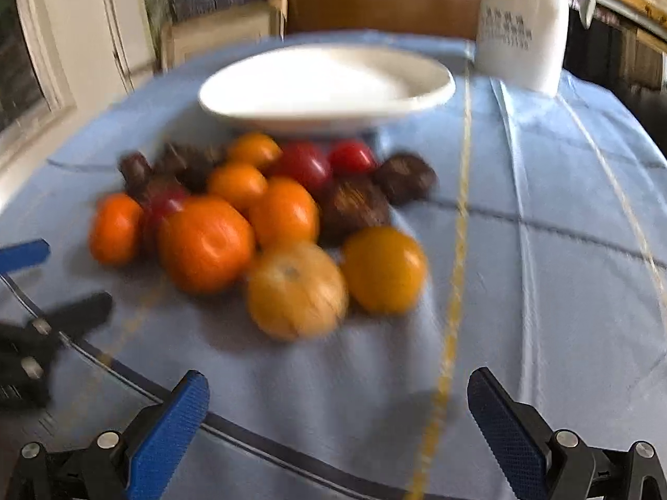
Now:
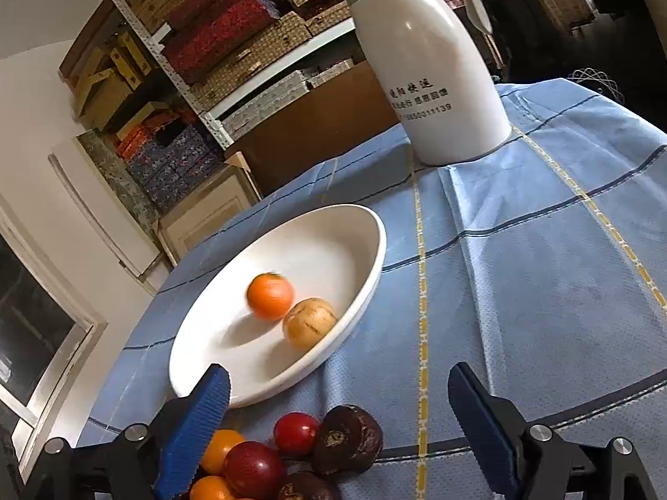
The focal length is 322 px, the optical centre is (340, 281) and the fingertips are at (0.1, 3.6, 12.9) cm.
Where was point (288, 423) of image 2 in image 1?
[346, 151]
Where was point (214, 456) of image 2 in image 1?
[249, 152]
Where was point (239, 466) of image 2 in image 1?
[285, 162]
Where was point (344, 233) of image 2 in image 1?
[401, 72]
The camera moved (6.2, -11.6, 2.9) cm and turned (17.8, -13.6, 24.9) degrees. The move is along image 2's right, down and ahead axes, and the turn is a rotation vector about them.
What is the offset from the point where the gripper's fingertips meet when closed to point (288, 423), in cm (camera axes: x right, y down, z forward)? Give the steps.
Same point in image 1: (346, 151)
Lens distortion: too large to triangulate
Estimated depth ≈ 18.1 cm
Right of the camera ≈ -3.2 cm
Down from the camera ≈ 8.6 cm
From the fingertips = (right, down, depth) - fingertips = (-3.2, 8.6, 18.1) - (0.1, 3.6, 12.9) = (-3.3, 5.0, 5.2) cm
Between the fingers? no
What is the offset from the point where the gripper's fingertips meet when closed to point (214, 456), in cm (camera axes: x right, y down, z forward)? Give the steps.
Same point in image 1: (249, 152)
Lens distortion: too large to triangulate
Estimated depth ≈ 18.2 cm
Right of the camera ≈ -8.5 cm
Down from the camera ≈ 11.8 cm
From the fingertips = (right, down, depth) - fingertips = (-8.5, 11.8, 18.2) - (0.1, 3.6, 12.9) = (-8.6, 8.2, 5.3) cm
Between the fingers? no
